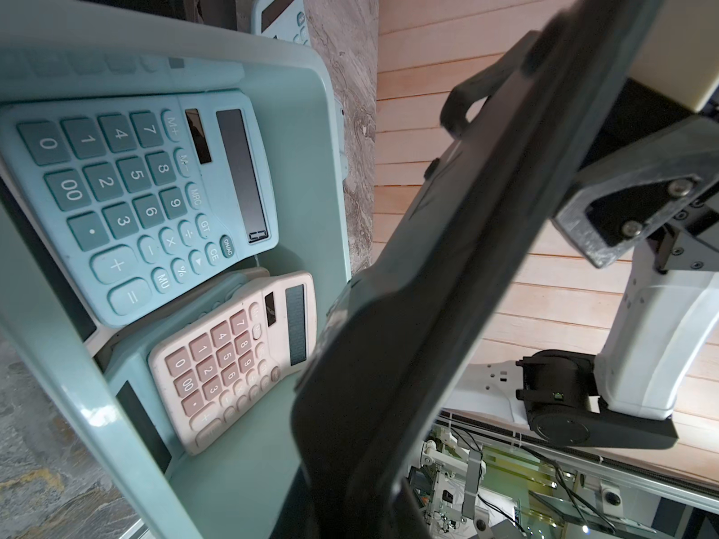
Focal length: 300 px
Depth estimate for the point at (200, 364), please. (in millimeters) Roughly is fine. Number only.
216
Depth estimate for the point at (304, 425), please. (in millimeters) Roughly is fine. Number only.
68
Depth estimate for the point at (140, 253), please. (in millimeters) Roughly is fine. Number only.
183
